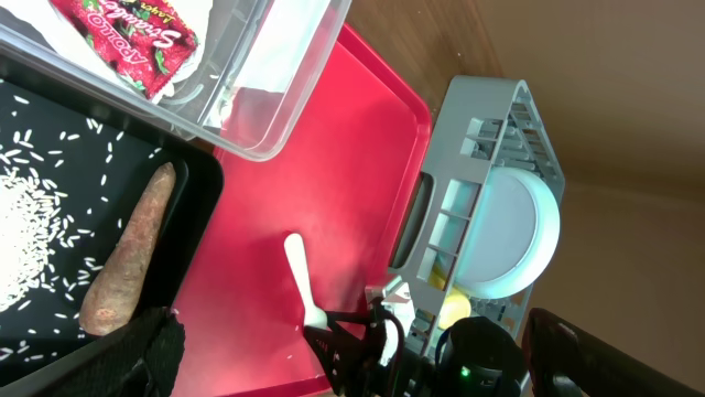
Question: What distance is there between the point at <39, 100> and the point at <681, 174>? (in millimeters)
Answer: 1032 millimeters

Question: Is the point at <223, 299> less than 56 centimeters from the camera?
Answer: yes

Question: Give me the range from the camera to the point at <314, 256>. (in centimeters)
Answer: 41.0 centimeters

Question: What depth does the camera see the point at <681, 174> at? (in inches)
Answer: 29.4 inches

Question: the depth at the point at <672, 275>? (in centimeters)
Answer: 79.6 centimeters

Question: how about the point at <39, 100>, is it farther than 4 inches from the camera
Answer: yes

